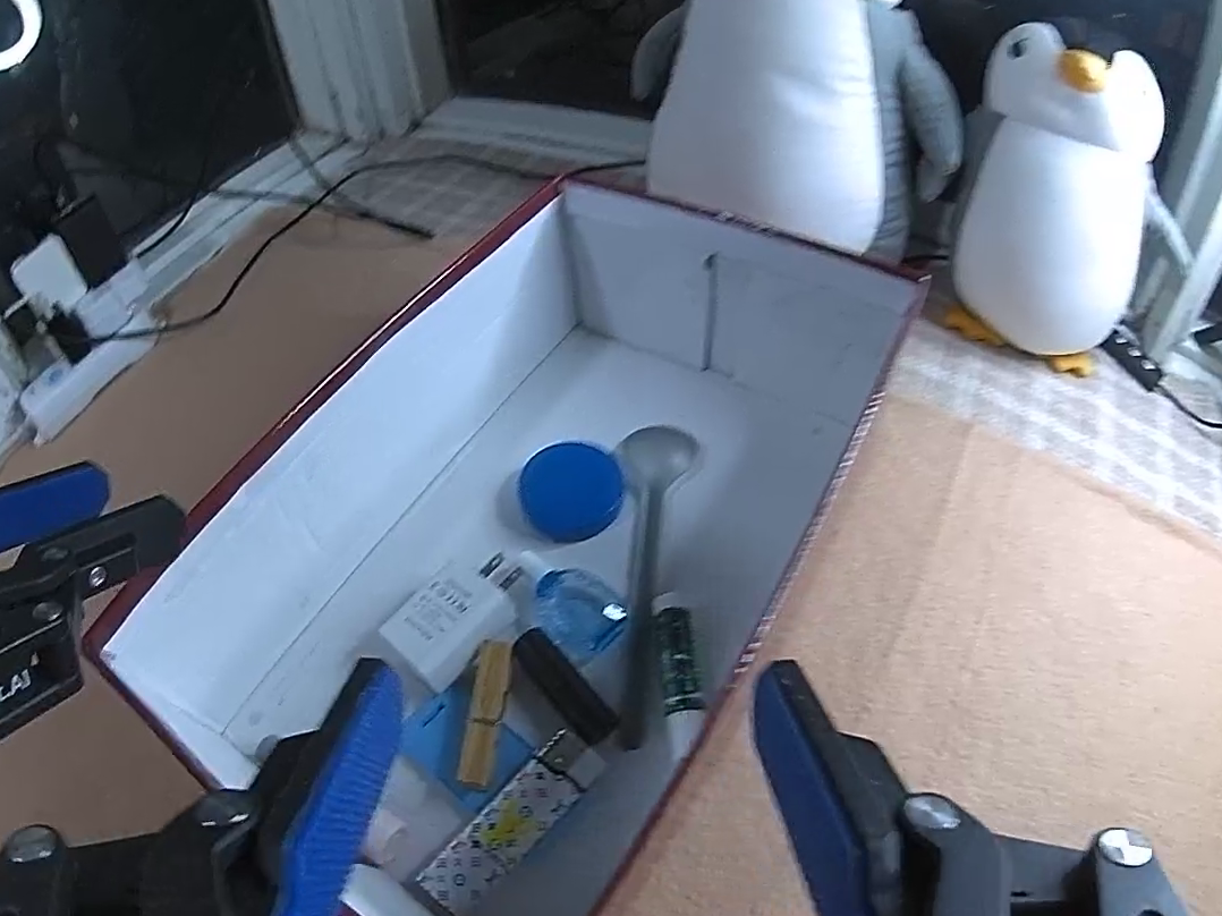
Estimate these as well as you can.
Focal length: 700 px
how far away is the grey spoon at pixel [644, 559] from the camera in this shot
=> Depth: 30.6 centimetres.
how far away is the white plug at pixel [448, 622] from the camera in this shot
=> Depth: 26.8 centimetres.
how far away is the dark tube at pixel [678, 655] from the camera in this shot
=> Depth: 26.4 centimetres.
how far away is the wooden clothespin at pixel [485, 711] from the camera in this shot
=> Depth: 25.4 centimetres.
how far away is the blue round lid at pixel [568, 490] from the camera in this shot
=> Depth: 31.9 centimetres.
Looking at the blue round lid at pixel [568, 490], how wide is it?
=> Just about 5.0 centimetres.
